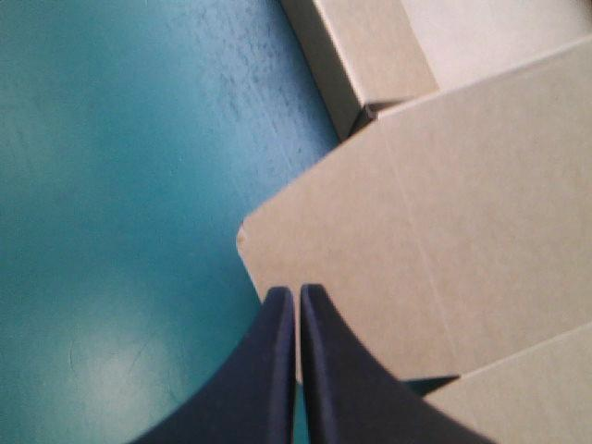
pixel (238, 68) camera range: 0.34 m
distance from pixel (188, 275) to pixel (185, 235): 0.03 m
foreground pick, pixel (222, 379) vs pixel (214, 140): Pixel (222, 379)
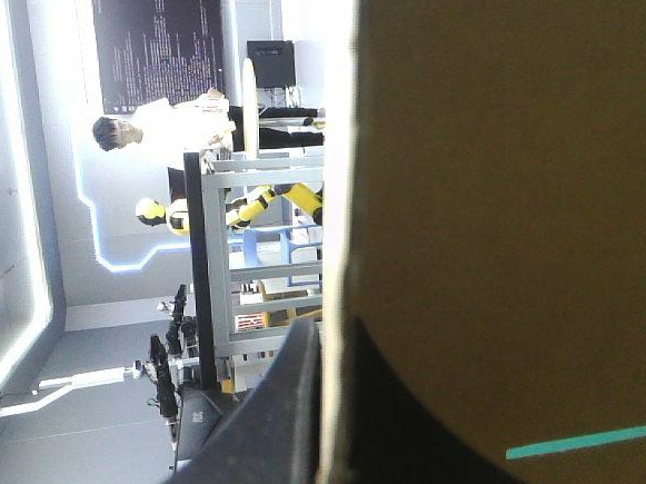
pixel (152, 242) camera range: 5.46 m
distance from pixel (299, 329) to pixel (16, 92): 5.30 m
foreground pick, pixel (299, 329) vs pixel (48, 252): Pixel (299, 329)
